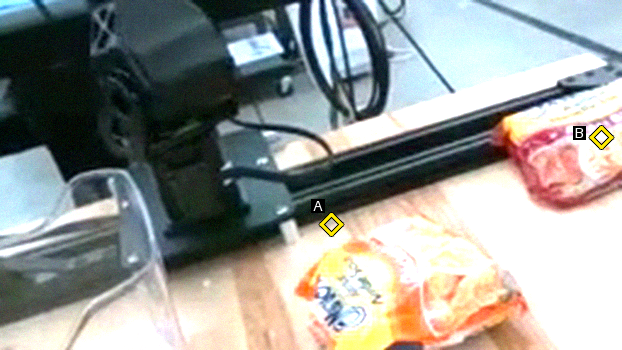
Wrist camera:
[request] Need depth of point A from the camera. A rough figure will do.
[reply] I'd say 637 mm.
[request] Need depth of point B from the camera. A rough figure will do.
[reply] Close to 548 mm.
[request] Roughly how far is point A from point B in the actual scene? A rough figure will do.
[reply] They're about 222 mm apart.
